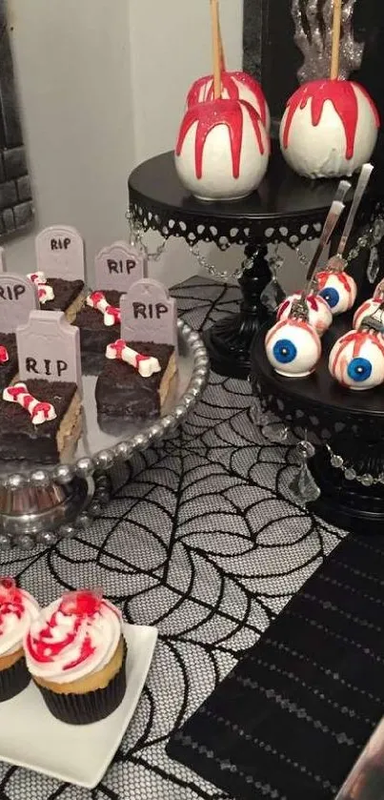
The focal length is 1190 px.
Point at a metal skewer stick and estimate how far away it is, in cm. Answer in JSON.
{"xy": [315, 258], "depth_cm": 91.5}
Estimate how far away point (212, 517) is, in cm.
93.6
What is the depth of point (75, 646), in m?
0.740
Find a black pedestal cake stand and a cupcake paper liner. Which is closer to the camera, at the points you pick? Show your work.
Black pedestal cake stand: at (230, 227), depth ~ 96.8 cm
Cupcake paper liner: at (88, 700), depth ~ 74.2 cm
Compare the depths: 74.2 < 96.8
Answer: cupcake paper liner
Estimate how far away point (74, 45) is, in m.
1.341
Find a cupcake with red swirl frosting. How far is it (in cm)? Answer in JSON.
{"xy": [78, 657], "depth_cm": 73.7}
